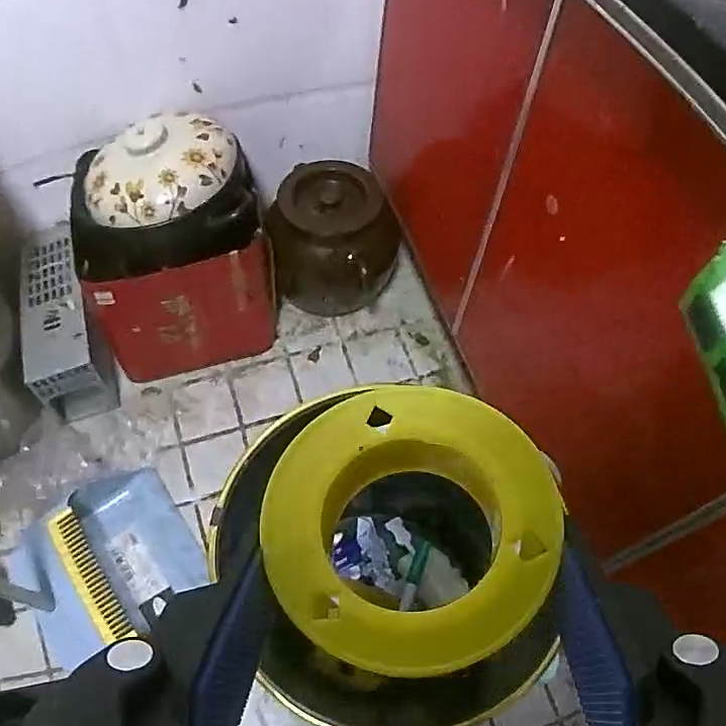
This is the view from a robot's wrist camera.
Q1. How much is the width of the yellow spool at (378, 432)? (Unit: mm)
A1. 56 mm

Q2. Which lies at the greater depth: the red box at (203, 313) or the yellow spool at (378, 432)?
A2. The red box

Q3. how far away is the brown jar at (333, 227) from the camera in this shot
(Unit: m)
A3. 0.886 m

